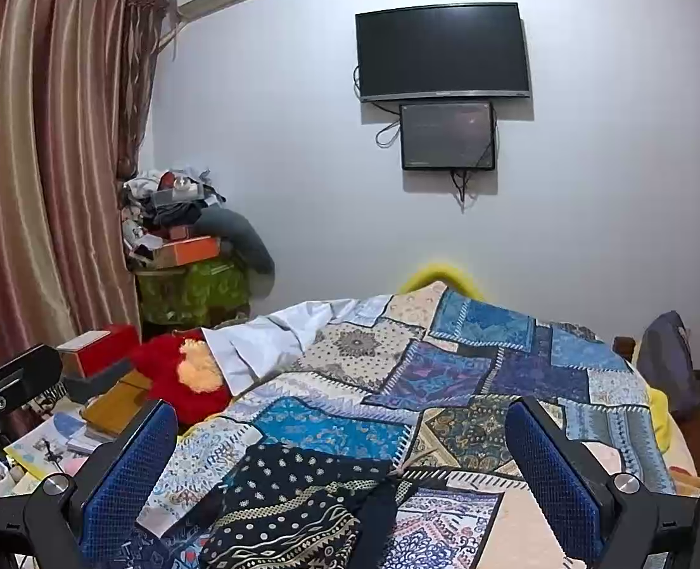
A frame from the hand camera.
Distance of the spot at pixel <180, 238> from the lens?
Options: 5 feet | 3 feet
5 feet

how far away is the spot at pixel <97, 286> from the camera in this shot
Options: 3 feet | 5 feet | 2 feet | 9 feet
5 feet

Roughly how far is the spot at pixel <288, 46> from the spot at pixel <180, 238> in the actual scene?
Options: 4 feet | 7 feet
4 feet

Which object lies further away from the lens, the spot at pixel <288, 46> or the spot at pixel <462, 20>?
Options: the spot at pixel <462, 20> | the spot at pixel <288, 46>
the spot at pixel <288, 46>

